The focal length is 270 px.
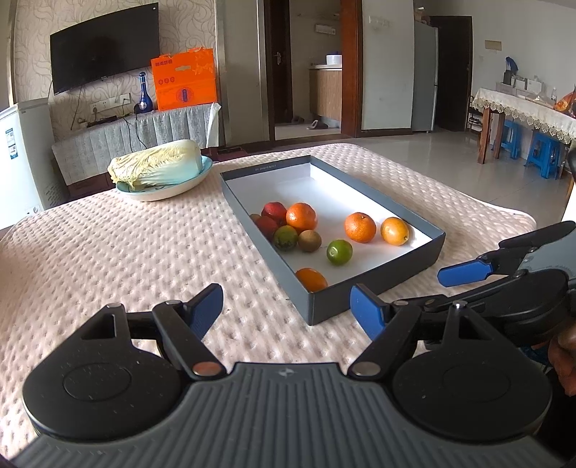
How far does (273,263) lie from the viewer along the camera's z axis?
264 mm

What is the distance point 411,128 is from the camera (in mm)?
2979

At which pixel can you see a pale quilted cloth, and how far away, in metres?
(126,259), 0.308 metres

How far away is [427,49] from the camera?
242.5cm

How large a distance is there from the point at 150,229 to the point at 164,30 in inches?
80.82

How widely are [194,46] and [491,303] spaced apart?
231.5cm

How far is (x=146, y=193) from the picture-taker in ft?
1.372

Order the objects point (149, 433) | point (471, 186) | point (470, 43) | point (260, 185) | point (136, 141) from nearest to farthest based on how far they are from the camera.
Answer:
1. point (149, 433)
2. point (260, 185)
3. point (136, 141)
4. point (471, 186)
5. point (470, 43)

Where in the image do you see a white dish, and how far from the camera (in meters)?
(187, 182), 0.443 meters

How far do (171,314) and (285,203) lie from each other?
13.38 inches

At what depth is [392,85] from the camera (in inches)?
98.98

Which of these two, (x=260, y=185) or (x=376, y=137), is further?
(x=376, y=137)

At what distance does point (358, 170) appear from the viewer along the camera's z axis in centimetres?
53.5

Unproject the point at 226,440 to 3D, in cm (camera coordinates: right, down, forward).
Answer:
(-1.2, 4.0, 4.0)

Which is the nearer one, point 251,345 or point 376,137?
point 251,345

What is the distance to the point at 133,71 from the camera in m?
1.534

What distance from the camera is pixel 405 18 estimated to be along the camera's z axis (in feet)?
6.817

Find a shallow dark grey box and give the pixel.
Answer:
(375, 288)

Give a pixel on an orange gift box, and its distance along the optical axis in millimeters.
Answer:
(185, 81), 1442 millimeters

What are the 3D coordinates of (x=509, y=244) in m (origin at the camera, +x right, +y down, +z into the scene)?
(0.183, 0.011, 0.166)

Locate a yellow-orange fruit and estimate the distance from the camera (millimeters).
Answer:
[395, 231], 300 millimeters

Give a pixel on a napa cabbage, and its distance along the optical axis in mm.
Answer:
[158, 164], 451 mm

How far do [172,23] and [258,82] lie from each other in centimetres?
91.2
